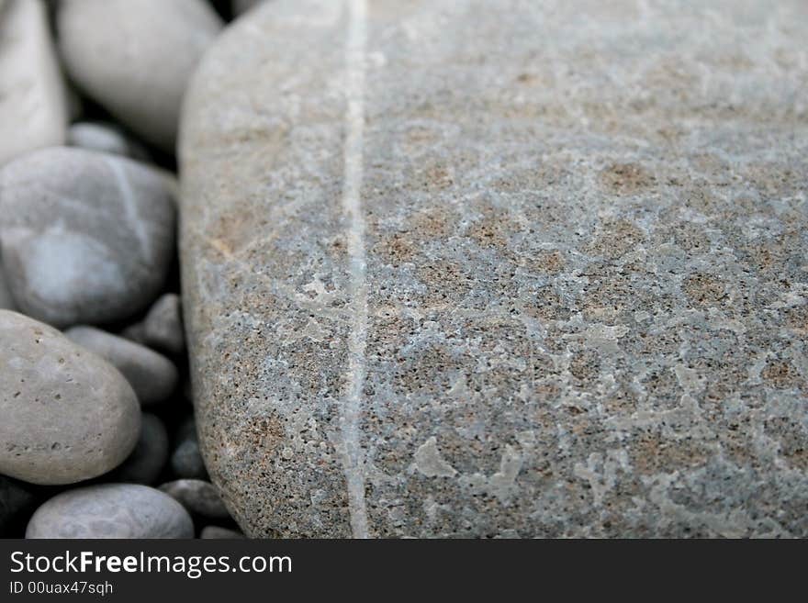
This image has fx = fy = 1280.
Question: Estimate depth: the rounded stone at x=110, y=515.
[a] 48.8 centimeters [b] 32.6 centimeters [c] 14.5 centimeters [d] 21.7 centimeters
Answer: b

